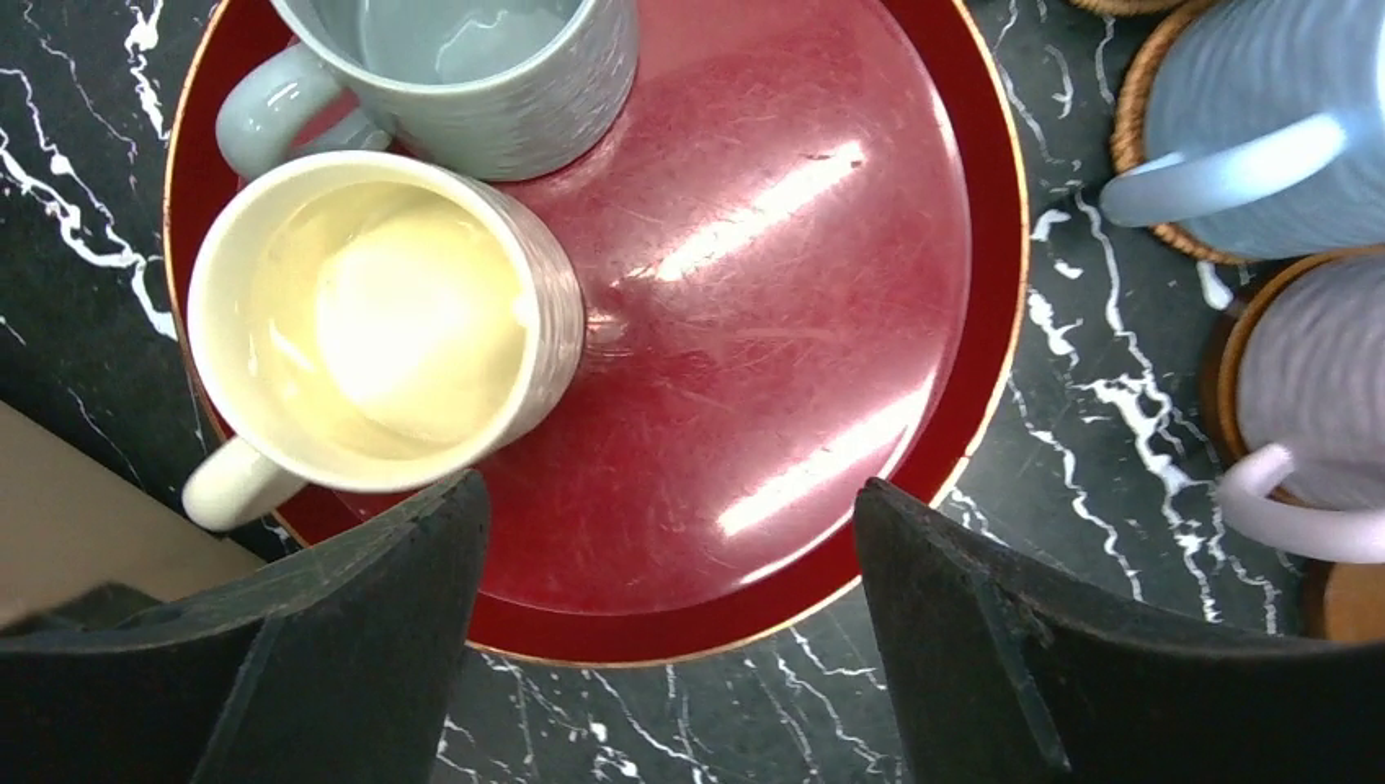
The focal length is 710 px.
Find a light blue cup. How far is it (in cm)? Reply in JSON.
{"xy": [487, 80], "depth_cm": 17.6}
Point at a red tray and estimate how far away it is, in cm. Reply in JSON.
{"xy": [801, 273], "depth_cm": 27.4}
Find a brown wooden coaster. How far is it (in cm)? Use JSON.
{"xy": [1127, 139], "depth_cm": 27.3}
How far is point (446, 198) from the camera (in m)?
0.189
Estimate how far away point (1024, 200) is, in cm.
25.2
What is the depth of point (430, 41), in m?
0.250
